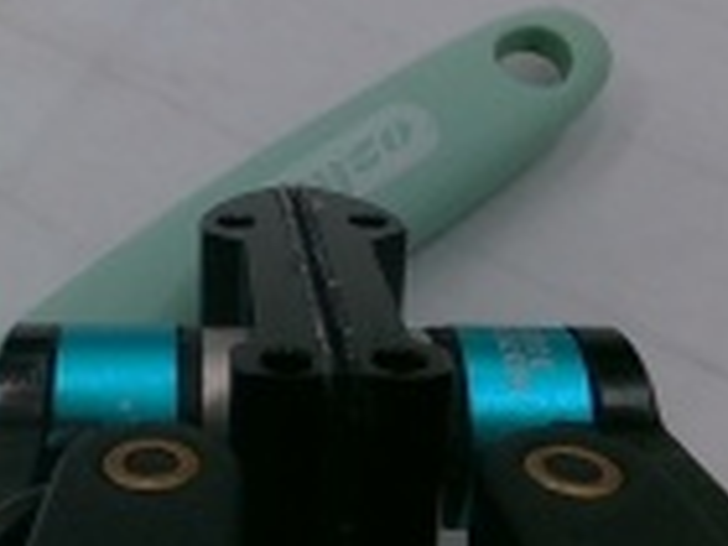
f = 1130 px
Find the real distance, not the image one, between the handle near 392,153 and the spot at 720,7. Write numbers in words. five centimetres
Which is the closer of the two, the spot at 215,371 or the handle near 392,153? the spot at 215,371
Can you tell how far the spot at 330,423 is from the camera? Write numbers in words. eight centimetres
